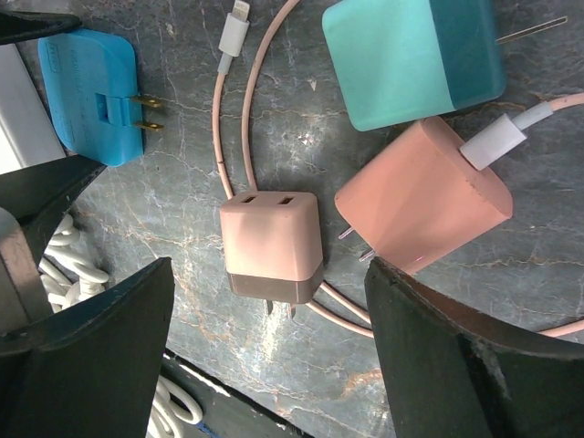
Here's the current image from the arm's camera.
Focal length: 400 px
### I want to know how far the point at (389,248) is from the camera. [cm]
14.4 cm

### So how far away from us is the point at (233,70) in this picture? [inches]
6.7 in

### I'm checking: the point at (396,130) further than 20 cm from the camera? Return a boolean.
false

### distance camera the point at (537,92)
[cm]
12.7 cm

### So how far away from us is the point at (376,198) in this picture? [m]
0.138 m

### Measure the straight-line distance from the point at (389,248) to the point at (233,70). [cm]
10.0 cm

